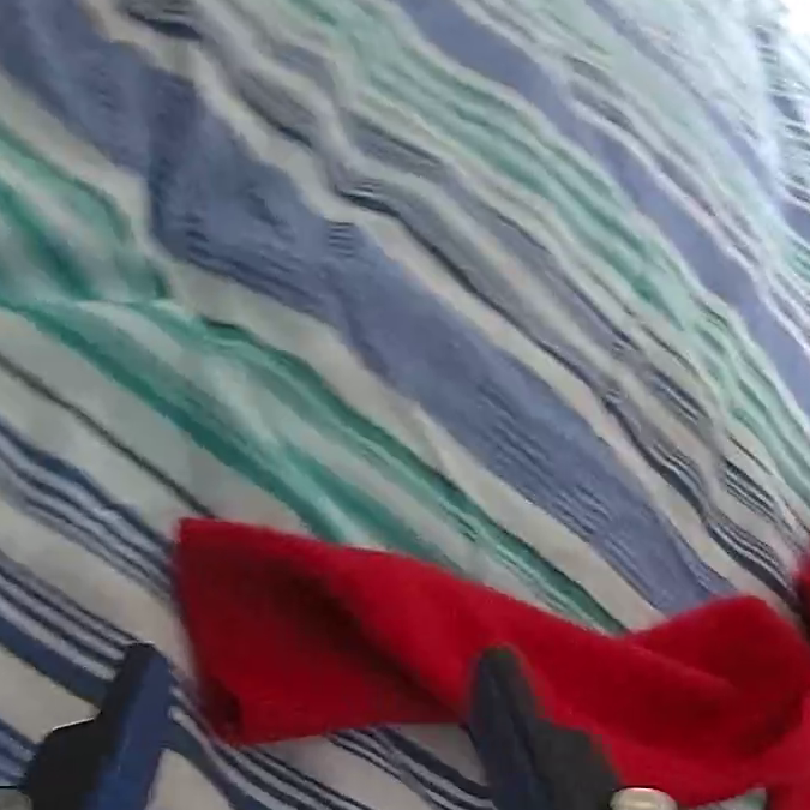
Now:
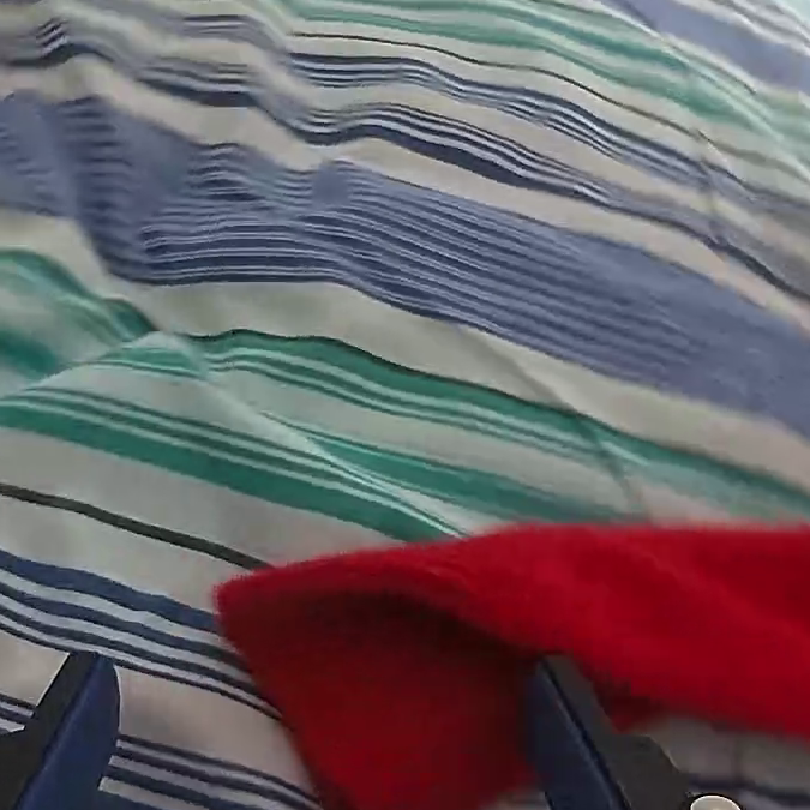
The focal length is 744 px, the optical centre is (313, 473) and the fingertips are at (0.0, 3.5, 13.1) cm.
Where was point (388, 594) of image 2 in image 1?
[298, 569]
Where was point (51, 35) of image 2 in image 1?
[173, 7]
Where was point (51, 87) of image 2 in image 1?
[157, 52]
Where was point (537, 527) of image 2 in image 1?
[406, 558]
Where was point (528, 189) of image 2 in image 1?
[484, 305]
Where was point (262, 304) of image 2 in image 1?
[260, 313]
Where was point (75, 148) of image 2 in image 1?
[159, 118]
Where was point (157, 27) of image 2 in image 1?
[259, 43]
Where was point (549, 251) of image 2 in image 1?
[481, 360]
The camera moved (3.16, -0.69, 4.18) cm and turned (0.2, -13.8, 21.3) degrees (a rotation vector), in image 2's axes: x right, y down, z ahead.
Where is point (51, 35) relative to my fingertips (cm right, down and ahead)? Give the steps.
Same point in image 1: (173, 7)
Lens distortion: large, but it mostly cancels out here
With the camera's turn undone = (173, 7) rotated by (-0.2, 13.8, -21.3) degrees = (198, 77)
Shift in x = 198 - 51 = 147 px
Pixels from centre = 198 - 313 = -115 px
Depth = (focal length × move right - pixels from centre × move ahead) / shift = (744 × 3.16 - (-115) × 4.18) / 147 = (2351.04 - (-480.7)) / 147 = 2831.74 / 147 = 19.3 cm
Right of the camera ≈ -8.2 cm
Down from the camera ≈ -13.7 cm
Offset = (right, down, depth) - fingertips = (-8.2, -13.7, 19.3) - (0.0, 3.5, 13.1) = (-8.2, -17.2, 6.2) cm
Between the fingers? no
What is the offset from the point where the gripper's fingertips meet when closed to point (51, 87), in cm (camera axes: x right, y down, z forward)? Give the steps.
Same point in image 1: (157, 52)
Lens distortion: large, but it mostly cancels out here
With the camera's turn undone = (157, 52) rotated by (-0.2, 13.8, -21.3) degrees = (200, 123)
Shift in x = 200 - 51 = 149 px
Pixels from centre = 200 - 313 = -113 px
Depth = (focal length × move right - pixels from centre × move ahead) / shift = (744 × 3.16 - (-113) × 4.18) / 149 = (2351.04 - (-472.34)) / 149 = 2823.38 / 149 = 18.9 cm
Right of the camera ≈ -7.8 cm
Down from the camera ≈ -11.5 cm
Offset = (right, down, depth) - fingertips = (-7.8, -11.5, 18.9) - (0.0, 3.5, 13.1) = (-7.8, -15.0, 5.8) cm
Between the fingers? no
